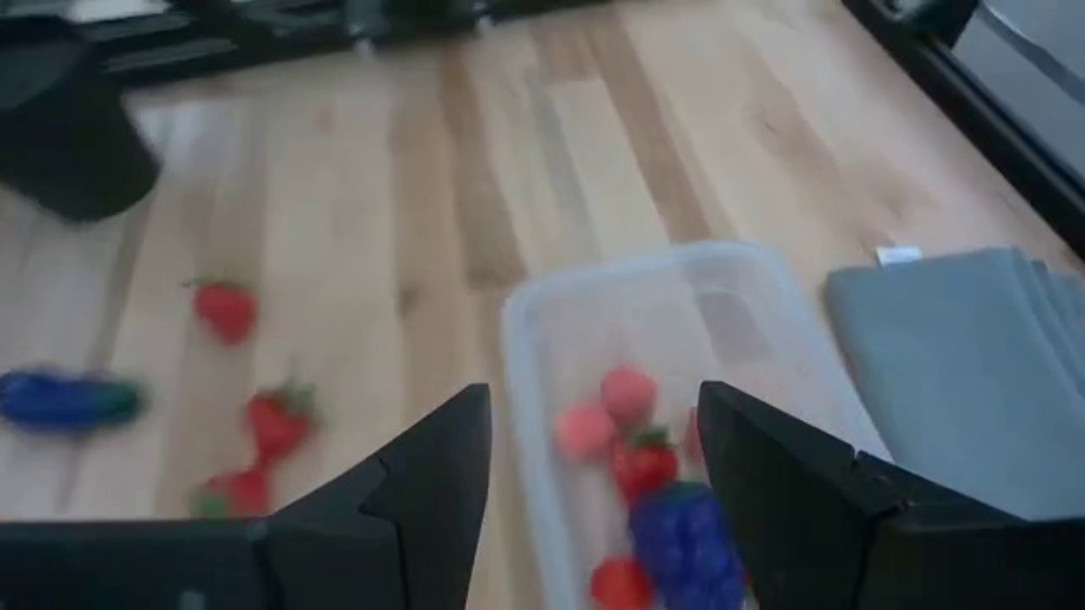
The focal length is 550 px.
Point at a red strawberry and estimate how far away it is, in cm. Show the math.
Position in the image: (224, 304)
Endpoints: (200, 281), (249, 330)
Apparent span = √((249 − 200)² + (330 − 281)²) = 69 px
Physical span ≈ 3.9 cm
Depth = focal length × physical span ÷ apparent span = 550 × 3.9 ÷ 69 = 31.1 cm
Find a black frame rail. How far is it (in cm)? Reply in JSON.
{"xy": [918, 31], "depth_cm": 42.4}
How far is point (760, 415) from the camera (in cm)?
8.7
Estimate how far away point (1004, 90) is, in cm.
38.3
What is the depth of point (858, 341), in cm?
29.2
